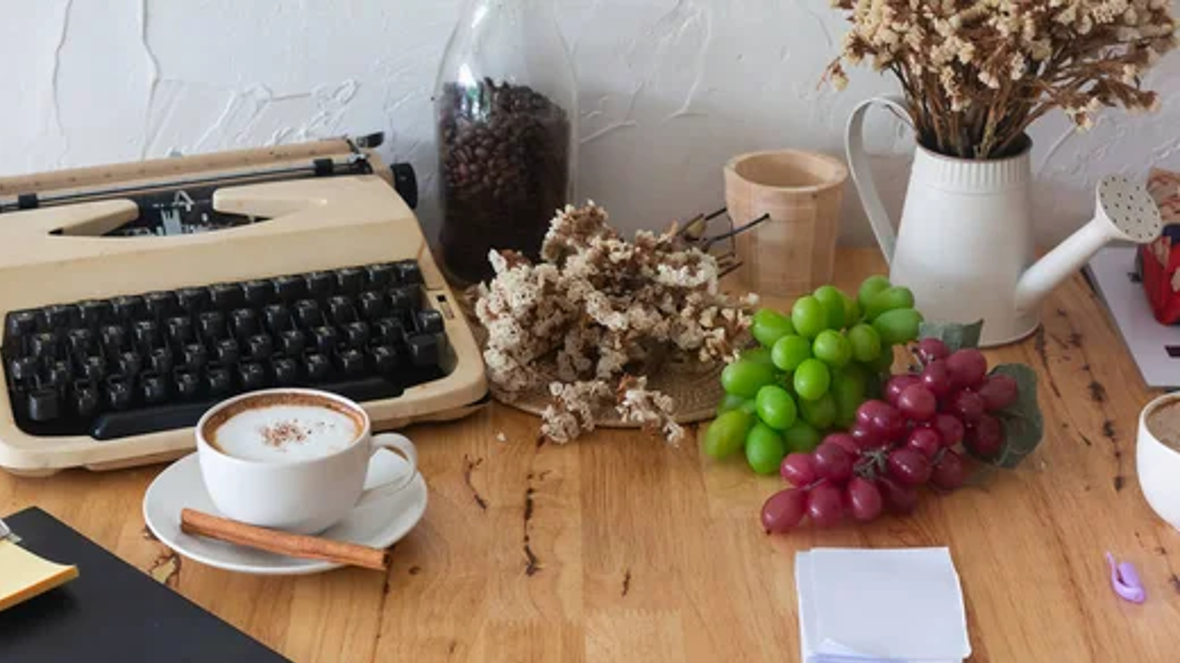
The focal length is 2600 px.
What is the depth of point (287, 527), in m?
1.37
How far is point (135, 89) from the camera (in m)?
1.72
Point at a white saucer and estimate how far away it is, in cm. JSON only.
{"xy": [257, 561], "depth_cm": 135.7}
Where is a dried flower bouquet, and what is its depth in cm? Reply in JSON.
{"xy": [604, 321], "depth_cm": 149.1}
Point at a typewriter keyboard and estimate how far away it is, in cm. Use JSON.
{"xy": [216, 348], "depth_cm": 149.8}
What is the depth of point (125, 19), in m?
1.69
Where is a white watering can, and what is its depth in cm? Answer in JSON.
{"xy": [985, 235], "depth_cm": 156.8}
